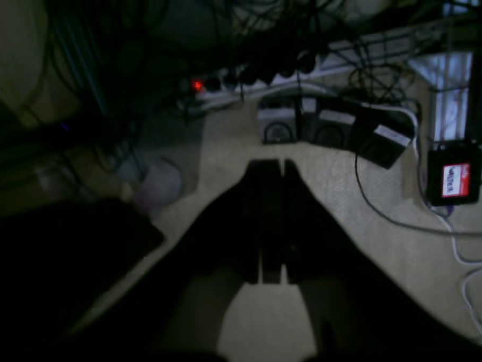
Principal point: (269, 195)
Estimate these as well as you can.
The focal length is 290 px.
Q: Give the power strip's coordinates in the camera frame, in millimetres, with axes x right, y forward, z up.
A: (-12, 614, 243)
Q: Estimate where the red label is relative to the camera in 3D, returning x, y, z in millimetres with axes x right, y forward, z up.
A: (400, 619, 35)
